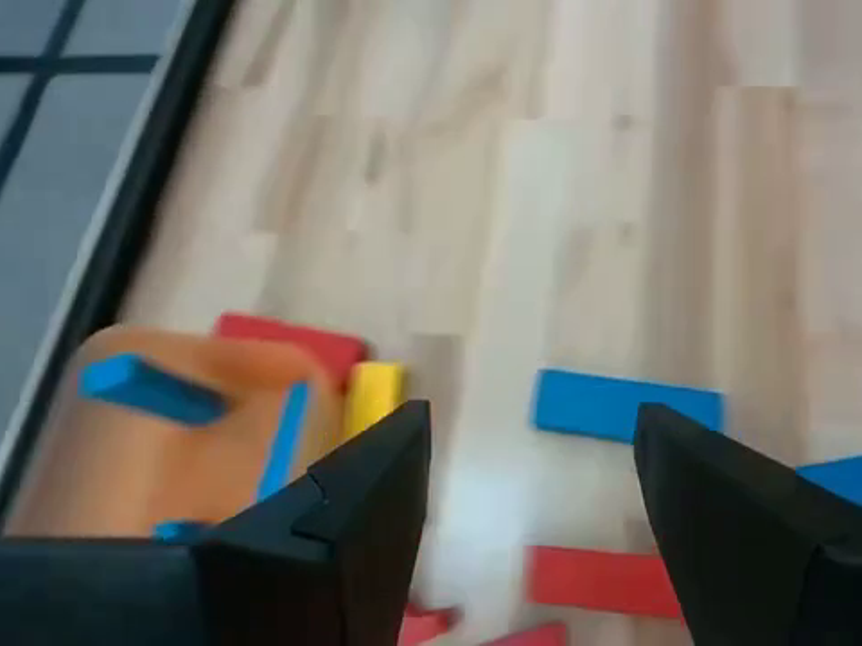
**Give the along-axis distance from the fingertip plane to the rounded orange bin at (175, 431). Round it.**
20 cm

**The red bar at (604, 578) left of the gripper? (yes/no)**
no

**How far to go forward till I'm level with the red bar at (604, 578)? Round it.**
11 cm

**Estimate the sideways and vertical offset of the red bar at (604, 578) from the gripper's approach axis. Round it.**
right 4 cm, down 14 cm

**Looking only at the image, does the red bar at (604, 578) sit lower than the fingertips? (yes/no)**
yes

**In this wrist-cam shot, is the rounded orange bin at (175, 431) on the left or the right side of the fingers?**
left

